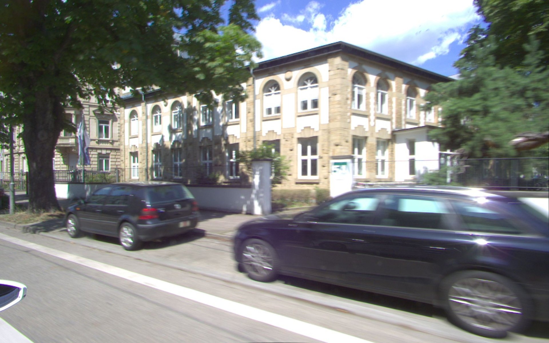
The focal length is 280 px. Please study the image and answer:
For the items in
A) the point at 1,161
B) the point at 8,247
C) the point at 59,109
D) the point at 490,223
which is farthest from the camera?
the point at 1,161

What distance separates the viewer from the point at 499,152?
7980mm

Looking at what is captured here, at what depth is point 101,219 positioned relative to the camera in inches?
263

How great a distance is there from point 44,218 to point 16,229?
808mm

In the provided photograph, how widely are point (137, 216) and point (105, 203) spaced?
1.25 metres

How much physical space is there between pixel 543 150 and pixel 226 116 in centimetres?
1590

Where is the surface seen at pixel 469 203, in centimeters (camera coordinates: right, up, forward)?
(214, -28, 309)

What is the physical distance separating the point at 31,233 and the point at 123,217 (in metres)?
4.34

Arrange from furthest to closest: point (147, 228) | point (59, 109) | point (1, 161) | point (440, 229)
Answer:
point (1, 161) > point (59, 109) > point (147, 228) > point (440, 229)

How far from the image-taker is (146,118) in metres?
23.3

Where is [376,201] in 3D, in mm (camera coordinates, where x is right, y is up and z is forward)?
(1309, -305, 3615)

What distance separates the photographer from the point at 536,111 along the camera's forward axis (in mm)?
9991

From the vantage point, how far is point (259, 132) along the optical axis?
57.4 ft

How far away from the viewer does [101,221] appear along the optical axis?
265 inches

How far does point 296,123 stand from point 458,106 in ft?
26.3

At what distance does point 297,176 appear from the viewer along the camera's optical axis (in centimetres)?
1614

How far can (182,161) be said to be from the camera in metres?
21.9

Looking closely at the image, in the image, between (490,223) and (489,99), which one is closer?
(490,223)

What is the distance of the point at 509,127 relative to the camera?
882 cm

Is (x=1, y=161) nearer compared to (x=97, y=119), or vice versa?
(x=97, y=119)

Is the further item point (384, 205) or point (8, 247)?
point (8, 247)

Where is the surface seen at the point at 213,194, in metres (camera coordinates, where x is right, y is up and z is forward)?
(-2.47, -0.69, 11.25)

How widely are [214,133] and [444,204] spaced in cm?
1776
